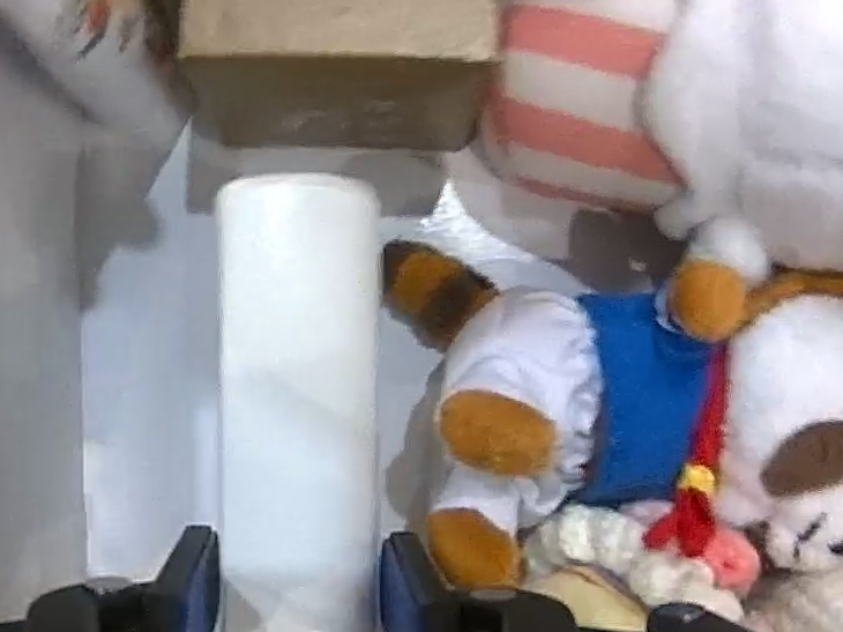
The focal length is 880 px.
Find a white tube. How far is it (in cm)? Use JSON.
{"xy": [301, 244], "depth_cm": 12.0}
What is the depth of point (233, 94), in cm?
18.7
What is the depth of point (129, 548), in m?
0.216
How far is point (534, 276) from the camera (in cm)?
21.0
